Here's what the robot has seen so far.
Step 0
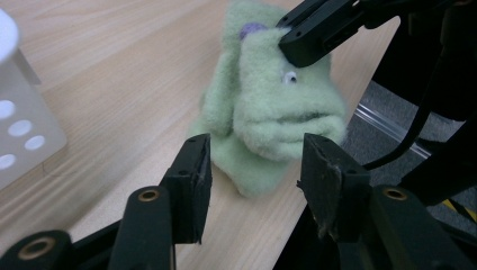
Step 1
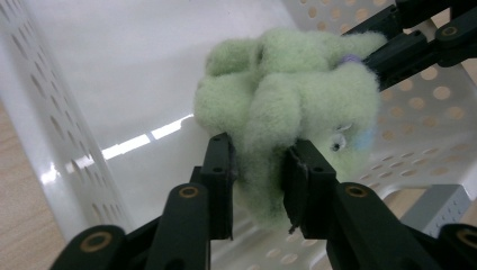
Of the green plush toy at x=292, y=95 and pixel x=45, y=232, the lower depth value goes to the green plush toy at x=292, y=95.
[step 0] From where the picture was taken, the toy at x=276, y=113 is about 12.7 cm away.
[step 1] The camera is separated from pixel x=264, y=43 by 9.3 cm.
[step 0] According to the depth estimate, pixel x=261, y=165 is 14.8 cm from the camera.
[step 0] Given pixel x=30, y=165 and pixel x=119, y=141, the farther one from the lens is pixel x=119, y=141.
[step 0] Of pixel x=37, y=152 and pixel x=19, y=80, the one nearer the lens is pixel x=19, y=80.
